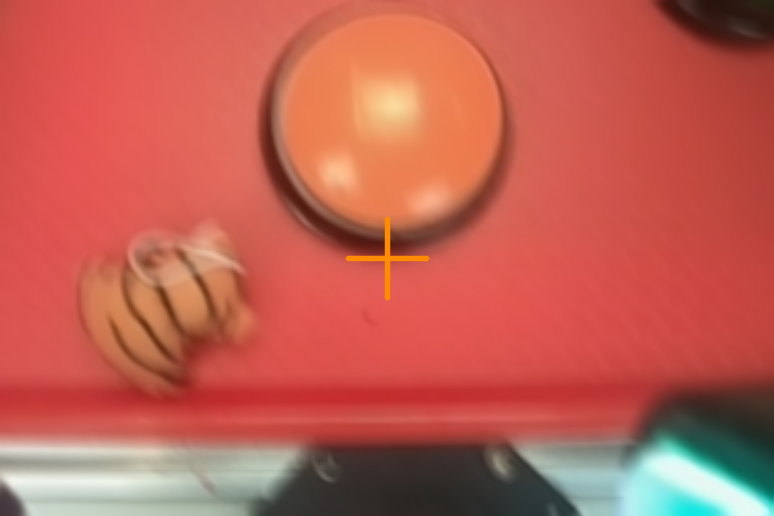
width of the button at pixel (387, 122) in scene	8.0 cm
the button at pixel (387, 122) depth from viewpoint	25.8 cm
